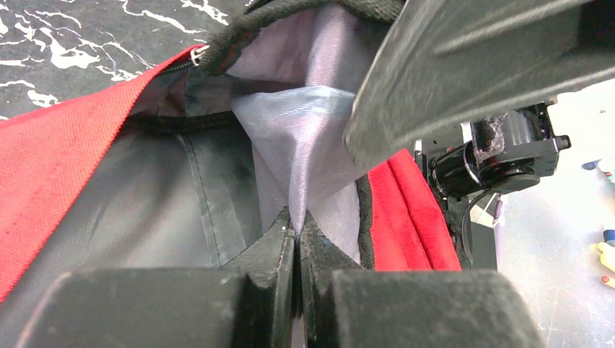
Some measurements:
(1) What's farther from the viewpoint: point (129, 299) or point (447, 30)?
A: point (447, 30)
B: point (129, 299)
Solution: A
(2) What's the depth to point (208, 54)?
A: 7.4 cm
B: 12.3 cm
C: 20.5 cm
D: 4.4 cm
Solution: B
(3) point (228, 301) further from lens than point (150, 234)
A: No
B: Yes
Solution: A
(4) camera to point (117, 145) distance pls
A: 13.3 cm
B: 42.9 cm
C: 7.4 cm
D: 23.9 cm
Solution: D
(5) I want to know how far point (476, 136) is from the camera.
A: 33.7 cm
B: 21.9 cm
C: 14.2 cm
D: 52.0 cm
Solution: A
